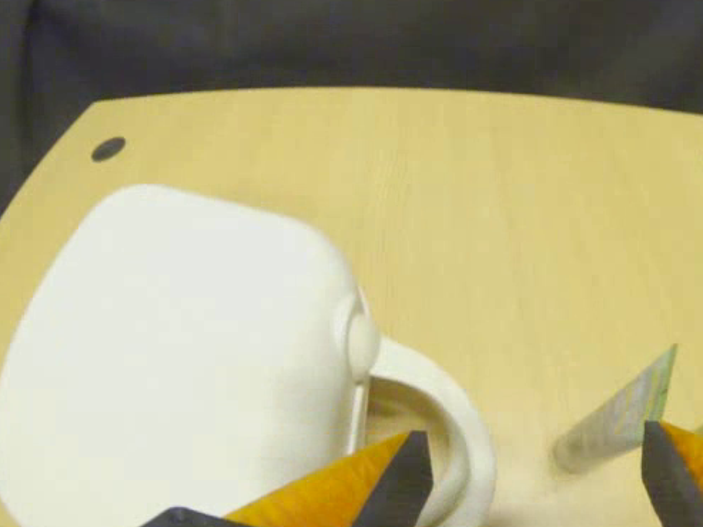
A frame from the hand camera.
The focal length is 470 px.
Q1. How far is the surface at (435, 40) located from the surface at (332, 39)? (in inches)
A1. Around 7.9 in.

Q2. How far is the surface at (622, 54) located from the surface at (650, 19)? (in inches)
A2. Around 4.0 in.

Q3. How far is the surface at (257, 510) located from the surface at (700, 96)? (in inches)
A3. Around 37.7 in.

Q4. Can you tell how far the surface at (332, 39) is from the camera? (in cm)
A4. Around 79.1 cm.

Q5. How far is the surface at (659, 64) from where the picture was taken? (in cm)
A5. Around 62.4 cm.

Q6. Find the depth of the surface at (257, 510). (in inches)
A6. Around 3.9 in.

